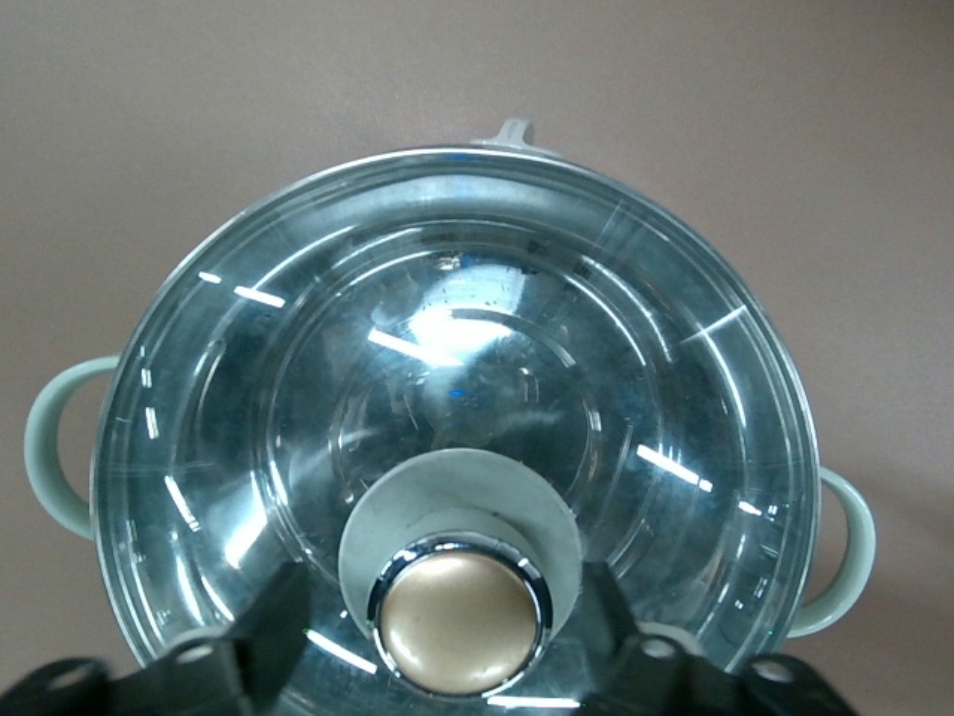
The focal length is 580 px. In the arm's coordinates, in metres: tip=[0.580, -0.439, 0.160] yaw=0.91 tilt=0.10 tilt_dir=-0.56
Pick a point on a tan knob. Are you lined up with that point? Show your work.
Tan knob: at (455, 634)
Where the gripper would land: (445, 583)
Offset right in the picture ≈ 0.004 m
Offset up in the picture ≈ 0.003 m
Picture right, in the arm's axes = (cos(yaw), sin(yaw)) = (cos(0.91), sin(0.91)) = (0.614, 0.790)
Picture up, in the arm's axes = (-sin(yaw), cos(yaw)) = (-0.790, 0.614)
Move = offset right × picture right + offset up × picture up = 0.004 × (0.614, 0.790) + 0.003 × (-0.790, 0.614) = (0.000, 0.005) m
Goal = tip + move = (0.580, -0.439) + (0.000, 0.005) = (0.580, -0.434) m
Distance to move = √(0.000² + 0.005²) = 0.005 m
Lined up (within 0.02 m)? 0.005 < 0.02, so yes
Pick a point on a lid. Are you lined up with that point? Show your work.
Lid: at (449, 373)
Where the gripper would land: (445, 583)
Offset right in the picture ≈ -0.001 m
Offset up in the picture ≈ 0.046 m
Picture right, in the arm's axes = (cos(yaw), sin(yaw)) = (cos(0.91), sin(0.91)) = (0.614, 0.790)
Picture up, in the arm's axes = (-sin(yaw), cos(yaw)) = (-0.790, 0.614)
Move = offset right × picture right + offset up × picture up = -0.001 × (0.614, 0.790) + 0.046 × (-0.790, 0.614) = (-0.037, 0.027) m
Goal = tip + move = (0.580, -0.439) + (-0.037, 0.027) = (0.543, -0.412) m
Distance to move = √((-0.037)² + 0.027²) = 0.046 m
Lined up (within 0.02 m)? 0.046 ≥ 0.02, so no
